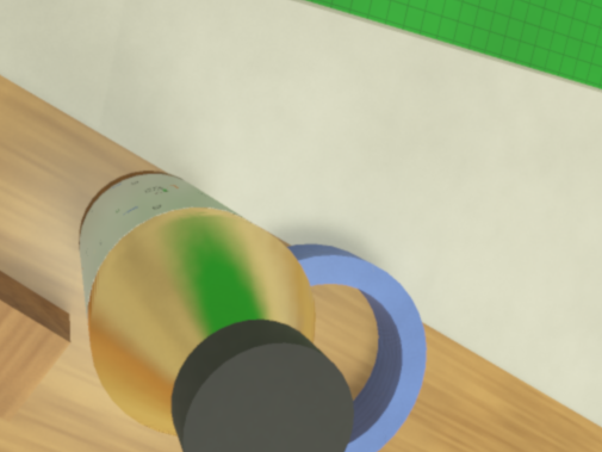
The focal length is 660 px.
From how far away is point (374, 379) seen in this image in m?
0.31

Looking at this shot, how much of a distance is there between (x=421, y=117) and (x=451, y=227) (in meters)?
0.06

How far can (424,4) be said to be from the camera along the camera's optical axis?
1157mm

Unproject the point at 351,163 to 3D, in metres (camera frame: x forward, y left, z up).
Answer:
(0.291, -0.022, 0.027)

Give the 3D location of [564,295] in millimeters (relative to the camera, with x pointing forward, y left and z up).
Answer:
(345, -138, -36)

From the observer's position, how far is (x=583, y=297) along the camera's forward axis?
350 millimetres

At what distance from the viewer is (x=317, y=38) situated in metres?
0.28

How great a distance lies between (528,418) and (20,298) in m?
0.26

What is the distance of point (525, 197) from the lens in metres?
0.33

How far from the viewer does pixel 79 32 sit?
0.24 metres

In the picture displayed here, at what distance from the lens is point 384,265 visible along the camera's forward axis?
0.31 metres

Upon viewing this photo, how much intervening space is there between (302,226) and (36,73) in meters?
0.12

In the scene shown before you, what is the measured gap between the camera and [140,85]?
25.5cm
